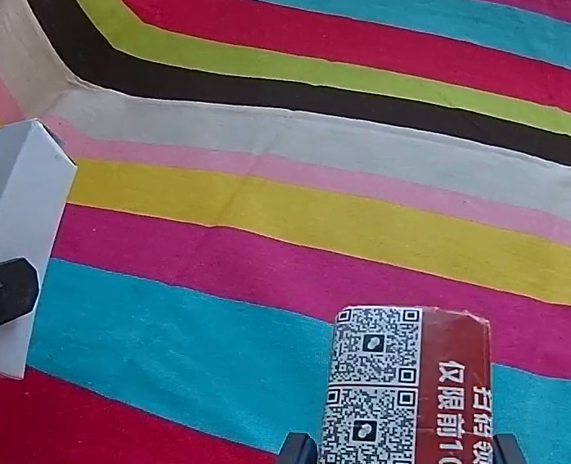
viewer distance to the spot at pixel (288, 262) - 243 mm
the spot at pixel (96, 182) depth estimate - 309 mm
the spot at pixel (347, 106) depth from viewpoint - 354 mm
